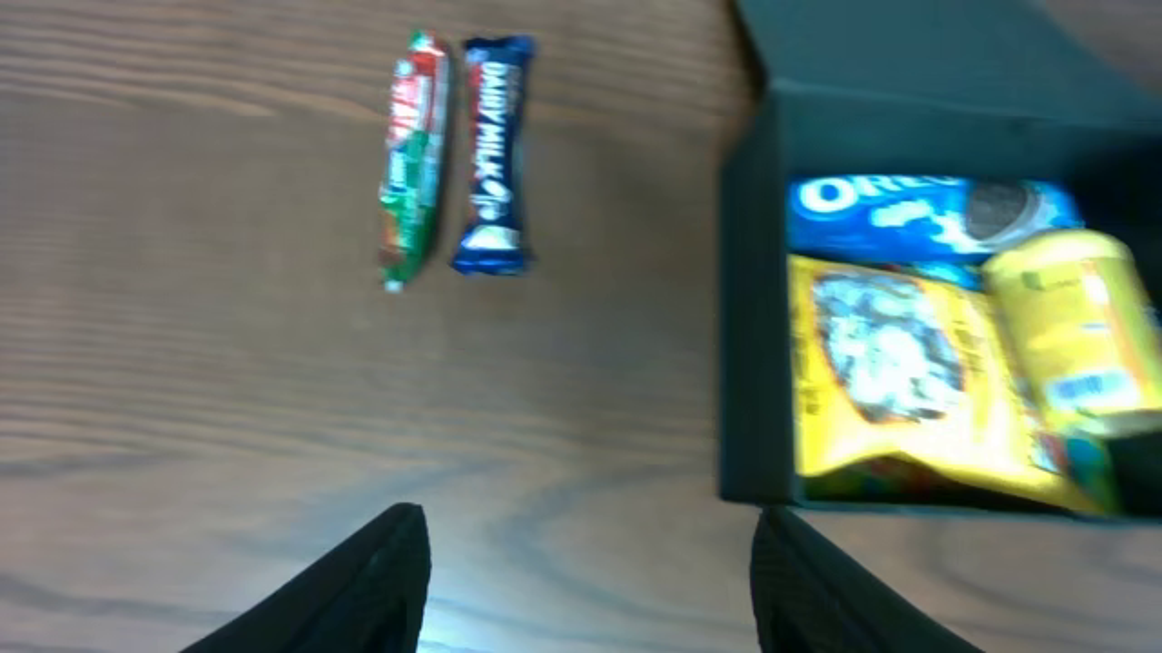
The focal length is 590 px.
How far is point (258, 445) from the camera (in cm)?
27.9
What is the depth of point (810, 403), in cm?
24.3
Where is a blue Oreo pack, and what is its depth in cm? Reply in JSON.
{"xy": [865, 218], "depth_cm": 29.2}
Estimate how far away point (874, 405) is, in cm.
24.9
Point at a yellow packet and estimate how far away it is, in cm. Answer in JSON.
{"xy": [905, 383], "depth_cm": 25.4}
